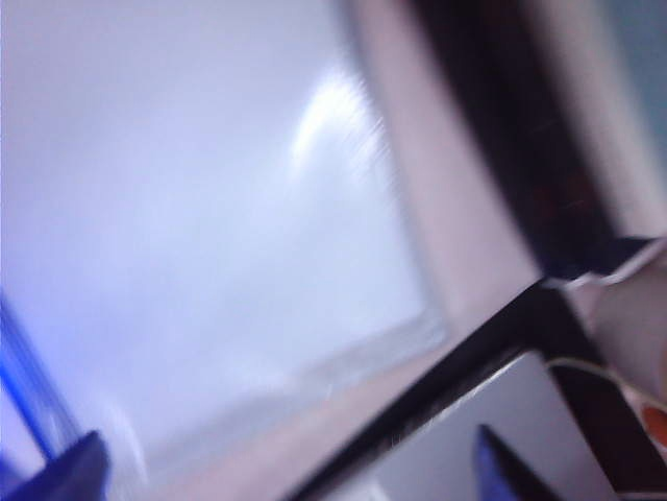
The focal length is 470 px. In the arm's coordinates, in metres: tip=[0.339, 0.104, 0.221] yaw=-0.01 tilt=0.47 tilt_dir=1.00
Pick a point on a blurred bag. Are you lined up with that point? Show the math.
Blurred bag: at (210, 239)
Where the gripper would land: (244, 262)
Gap right in the image ≈ -0.019 m
Gap up in the image ≈ 0.014 m
Image right, in the arm's axes = (cos(yaw), sin(yaw)) = (cos(-0.01), sin(-0.01)) = (1.000, -0.010)
Image up, in the arm's axes = (-sin(yaw), cos(yaw)) = (0.010, 1.000)
Move = gap right × image right + gap up × image up = -0.019 × (1.000, -0.010) + 0.014 × (0.010, 1.000) = (-0.019, 0.014) m
New position = tip + move = (0.339, 0.104) + (-0.019, 0.014) = (0.320, 0.118) m
Length of the move = √((-0.019)² + 0.014²) = 0.024 m
Lined up (within 0.02 m)? 0.024 ≥ 0.02, so no
